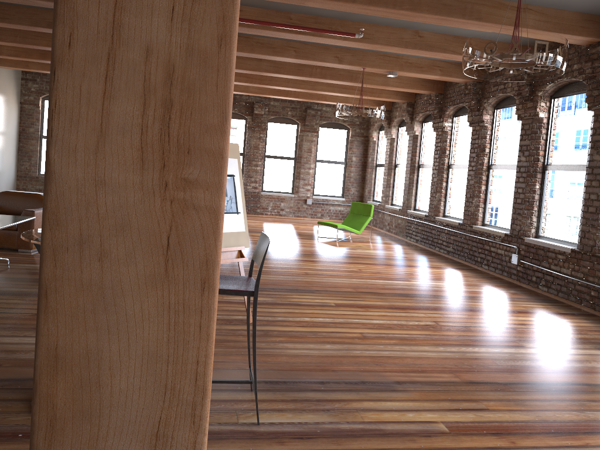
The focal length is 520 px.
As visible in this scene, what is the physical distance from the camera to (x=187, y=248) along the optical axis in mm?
883

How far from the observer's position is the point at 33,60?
10313 mm

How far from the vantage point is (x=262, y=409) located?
2932 millimetres

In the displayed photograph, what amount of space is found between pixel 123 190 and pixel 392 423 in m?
2.53

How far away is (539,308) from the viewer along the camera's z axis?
604 cm

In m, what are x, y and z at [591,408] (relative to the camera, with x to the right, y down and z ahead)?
(1.87, 1.33, 3.34)

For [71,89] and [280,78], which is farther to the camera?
[280,78]

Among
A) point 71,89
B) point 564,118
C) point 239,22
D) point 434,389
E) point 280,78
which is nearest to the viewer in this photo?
point 71,89

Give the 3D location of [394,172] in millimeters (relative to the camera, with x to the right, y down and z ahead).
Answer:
(2378, -720, 13126)

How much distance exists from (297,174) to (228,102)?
13.9 m

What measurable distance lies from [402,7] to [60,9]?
514 centimetres

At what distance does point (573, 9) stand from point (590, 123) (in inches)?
60.6

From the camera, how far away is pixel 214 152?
2.88 ft

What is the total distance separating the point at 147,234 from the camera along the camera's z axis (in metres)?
0.87

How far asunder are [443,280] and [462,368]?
350cm

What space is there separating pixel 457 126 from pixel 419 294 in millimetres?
4849

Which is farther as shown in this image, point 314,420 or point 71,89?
point 314,420

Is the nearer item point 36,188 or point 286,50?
point 286,50

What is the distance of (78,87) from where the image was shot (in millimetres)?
834

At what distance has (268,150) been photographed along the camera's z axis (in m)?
14.7

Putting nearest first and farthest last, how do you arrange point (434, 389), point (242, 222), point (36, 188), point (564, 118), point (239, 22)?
1. point (434, 389)
2. point (242, 222)
3. point (239, 22)
4. point (564, 118)
5. point (36, 188)

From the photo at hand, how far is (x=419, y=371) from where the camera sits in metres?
3.72

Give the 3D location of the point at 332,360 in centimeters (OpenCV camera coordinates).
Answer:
(24, 117, 380)
